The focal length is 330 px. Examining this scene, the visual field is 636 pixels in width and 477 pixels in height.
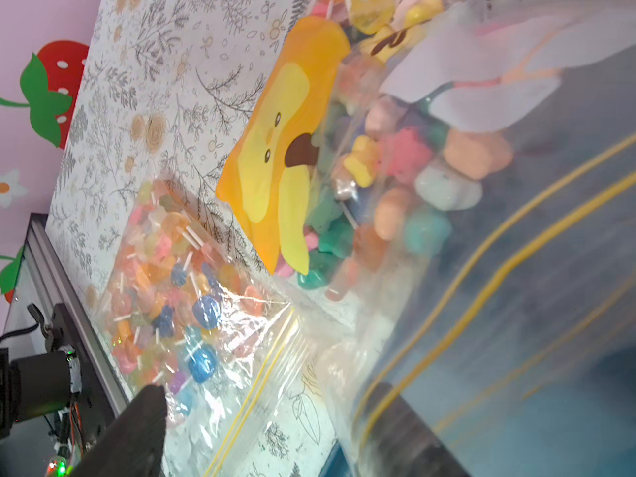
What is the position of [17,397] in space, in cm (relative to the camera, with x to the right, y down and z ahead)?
(-30.0, 14.8, 29.4)

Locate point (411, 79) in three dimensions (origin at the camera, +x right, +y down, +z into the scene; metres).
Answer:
(0.036, -0.060, 0.138)

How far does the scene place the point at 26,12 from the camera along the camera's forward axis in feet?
1.29

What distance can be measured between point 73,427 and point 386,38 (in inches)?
17.67

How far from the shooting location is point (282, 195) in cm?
17.4

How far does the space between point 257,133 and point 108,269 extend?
0.28 metres

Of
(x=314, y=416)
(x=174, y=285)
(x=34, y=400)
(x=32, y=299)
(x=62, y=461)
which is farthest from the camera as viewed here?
(x=32, y=299)

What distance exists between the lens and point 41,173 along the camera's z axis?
1.627 ft

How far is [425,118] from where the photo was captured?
0.14 meters

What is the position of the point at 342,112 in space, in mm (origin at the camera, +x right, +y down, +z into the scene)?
(10, -56, 157)

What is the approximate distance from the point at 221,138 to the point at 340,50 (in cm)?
13.1

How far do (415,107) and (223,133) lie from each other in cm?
17.0

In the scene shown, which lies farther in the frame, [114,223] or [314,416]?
[114,223]

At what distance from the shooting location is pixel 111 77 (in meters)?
0.37

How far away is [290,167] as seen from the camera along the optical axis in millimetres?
172

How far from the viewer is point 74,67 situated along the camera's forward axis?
465mm

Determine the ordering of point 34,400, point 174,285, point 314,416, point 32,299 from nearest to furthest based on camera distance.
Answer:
point 314,416
point 174,285
point 34,400
point 32,299

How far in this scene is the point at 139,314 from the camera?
0.27 meters

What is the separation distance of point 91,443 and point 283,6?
424 mm

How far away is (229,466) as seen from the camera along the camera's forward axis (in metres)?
0.24

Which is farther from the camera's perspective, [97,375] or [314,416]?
[97,375]

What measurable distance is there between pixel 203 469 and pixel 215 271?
0.14 metres

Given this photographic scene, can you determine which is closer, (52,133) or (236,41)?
(236,41)
